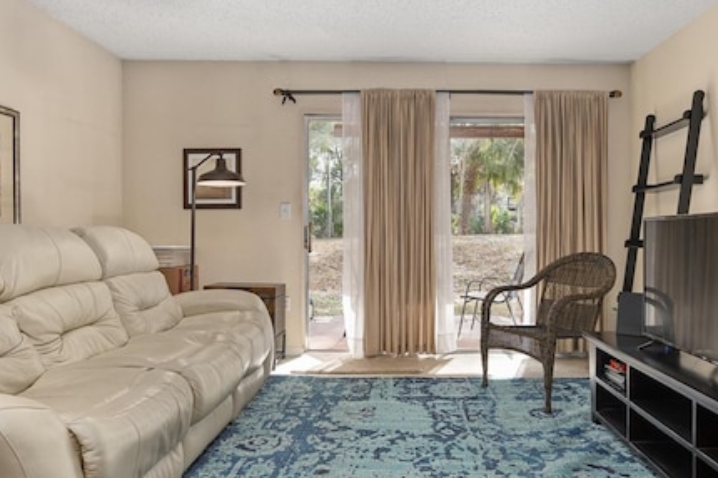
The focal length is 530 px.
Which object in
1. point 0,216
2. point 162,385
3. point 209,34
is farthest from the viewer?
point 209,34

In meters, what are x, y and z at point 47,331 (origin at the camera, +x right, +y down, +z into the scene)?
(-1.38, 0.41, 2.48)

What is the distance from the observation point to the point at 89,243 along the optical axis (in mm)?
3183

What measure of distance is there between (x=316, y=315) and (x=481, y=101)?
247cm

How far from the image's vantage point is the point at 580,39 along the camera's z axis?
393cm

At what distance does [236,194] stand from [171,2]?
5.59 ft

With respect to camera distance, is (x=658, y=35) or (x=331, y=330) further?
(x=331, y=330)

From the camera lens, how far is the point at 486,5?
3366 mm

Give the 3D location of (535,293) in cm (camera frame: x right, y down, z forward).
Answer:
(152, 47, 447)

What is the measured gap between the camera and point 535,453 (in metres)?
2.50

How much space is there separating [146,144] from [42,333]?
2711mm

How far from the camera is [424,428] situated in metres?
2.85

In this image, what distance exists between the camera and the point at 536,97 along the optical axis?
14.9 feet

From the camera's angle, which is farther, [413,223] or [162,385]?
[413,223]

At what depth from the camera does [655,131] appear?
3.95 m

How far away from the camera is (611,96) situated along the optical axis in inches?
178

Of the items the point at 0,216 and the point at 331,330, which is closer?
the point at 0,216

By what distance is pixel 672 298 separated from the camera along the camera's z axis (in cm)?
247

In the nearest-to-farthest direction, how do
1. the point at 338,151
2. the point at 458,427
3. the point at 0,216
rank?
the point at 458,427 < the point at 0,216 < the point at 338,151

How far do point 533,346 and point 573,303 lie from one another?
39 cm

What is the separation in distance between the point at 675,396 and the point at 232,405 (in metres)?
2.25

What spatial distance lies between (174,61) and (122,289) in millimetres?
2456

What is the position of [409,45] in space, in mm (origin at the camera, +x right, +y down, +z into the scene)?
(413, -1538, 4188)
